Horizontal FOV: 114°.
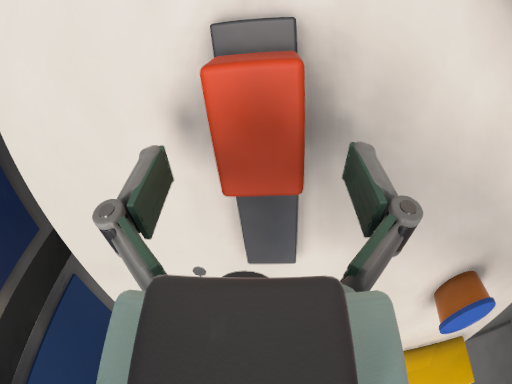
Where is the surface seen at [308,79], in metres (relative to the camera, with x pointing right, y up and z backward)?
(0.034, 0.073, -0.154)

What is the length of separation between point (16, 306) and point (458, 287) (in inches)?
53.94

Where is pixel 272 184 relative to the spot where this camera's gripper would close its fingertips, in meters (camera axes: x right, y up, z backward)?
(0.009, -0.013, -0.012)

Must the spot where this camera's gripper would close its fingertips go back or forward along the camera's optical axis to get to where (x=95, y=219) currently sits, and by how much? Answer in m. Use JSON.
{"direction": "back", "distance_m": 0.045}

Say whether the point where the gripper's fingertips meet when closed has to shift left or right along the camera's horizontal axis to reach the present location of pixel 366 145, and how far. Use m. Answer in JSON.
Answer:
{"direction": "right", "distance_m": 0.056}

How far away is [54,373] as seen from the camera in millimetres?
601

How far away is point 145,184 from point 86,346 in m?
1.236

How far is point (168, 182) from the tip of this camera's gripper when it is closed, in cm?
5.0

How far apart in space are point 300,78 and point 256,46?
4.4 cm

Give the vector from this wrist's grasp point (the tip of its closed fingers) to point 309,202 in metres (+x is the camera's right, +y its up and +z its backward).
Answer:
(0.046, -0.026, -0.083)

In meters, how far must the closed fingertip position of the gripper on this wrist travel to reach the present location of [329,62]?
0.081

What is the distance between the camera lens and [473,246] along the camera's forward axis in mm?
250

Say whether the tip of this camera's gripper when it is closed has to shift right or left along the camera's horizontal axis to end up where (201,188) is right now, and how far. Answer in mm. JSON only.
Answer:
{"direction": "left", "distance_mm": 47}

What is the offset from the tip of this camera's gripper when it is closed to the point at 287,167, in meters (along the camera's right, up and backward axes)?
(0.017, -0.004, -0.004)

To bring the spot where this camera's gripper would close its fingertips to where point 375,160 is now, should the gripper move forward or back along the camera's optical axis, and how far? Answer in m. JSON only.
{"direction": "back", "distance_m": 0.022}

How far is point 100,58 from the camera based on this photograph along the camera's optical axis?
14.6cm

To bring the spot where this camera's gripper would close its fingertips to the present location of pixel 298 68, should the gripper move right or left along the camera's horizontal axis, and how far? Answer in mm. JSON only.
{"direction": "right", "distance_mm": 19}

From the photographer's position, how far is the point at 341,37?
0.134m

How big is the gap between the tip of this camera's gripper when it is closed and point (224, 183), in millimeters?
26

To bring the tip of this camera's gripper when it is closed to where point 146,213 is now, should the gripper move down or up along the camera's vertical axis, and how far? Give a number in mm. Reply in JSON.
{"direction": "down", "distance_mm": 27}
